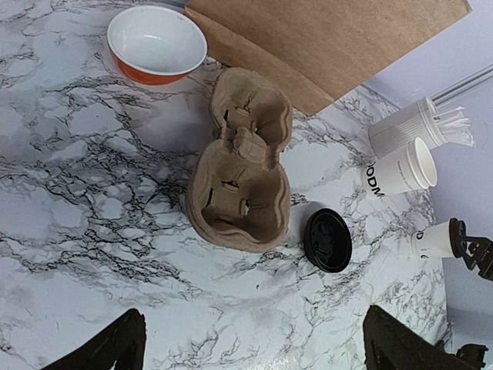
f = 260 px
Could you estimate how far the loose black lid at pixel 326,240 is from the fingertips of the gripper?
11.4 in away.
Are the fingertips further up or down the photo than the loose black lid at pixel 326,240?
The fingertips are further down in the photo.
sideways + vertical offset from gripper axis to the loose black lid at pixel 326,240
Go 4.2 in to the right and 5.0 in down.
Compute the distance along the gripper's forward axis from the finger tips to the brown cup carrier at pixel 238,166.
The brown cup carrier at pixel 238,166: 7.6 in.
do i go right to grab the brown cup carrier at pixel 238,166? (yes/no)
no
